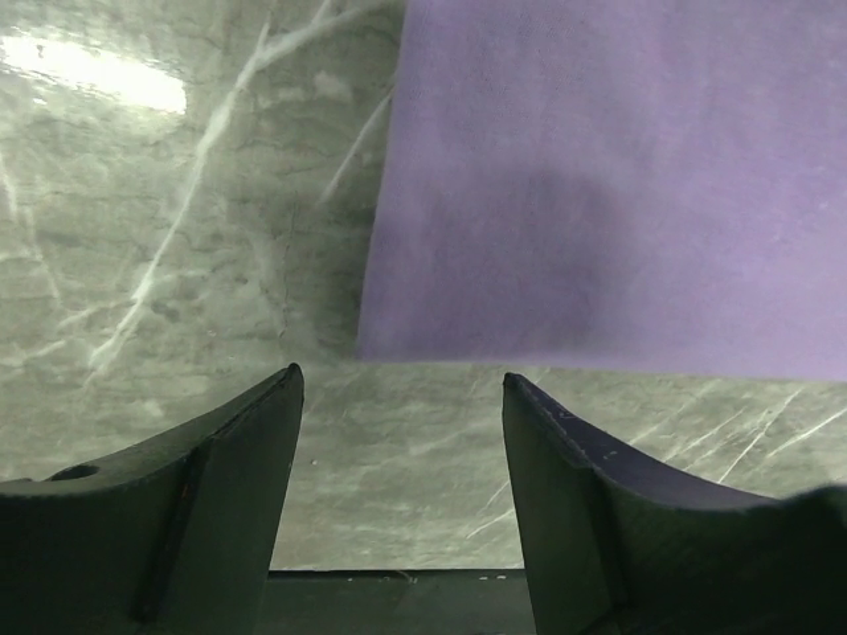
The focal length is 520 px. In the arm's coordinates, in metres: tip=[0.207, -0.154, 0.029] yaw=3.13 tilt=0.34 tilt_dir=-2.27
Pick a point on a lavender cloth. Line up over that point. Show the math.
Lavender cloth: at (613, 192)
Spot straight below the gripper: (388, 334)
Error right in the image ≈ 0.066 m
Error up in the image ≈ 0.045 m
Image right, in the arm's axes = (cos(yaw), sin(yaw)) = (cos(3.13), sin(3.13)) = (-1.000, 0.012)
Image up, in the arm's axes = (-sin(yaw), cos(yaw)) = (-0.012, -1.000)
Move = error right · image right + error up · image up = 0.066 · (-1.000, 0.012) + 0.045 · (-0.012, -1.000) = (-0.067, -0.044) m
New position = tip + move = (0.207, -0.154) + (-0.067, -0.044) = (0.140, -0.198) m
Distance to move = √((-0.067)² + (-0.044)²) = 0.080 m
Lined up before the move (within 0.02 m)? 0.080 ≥ 0.02, so no
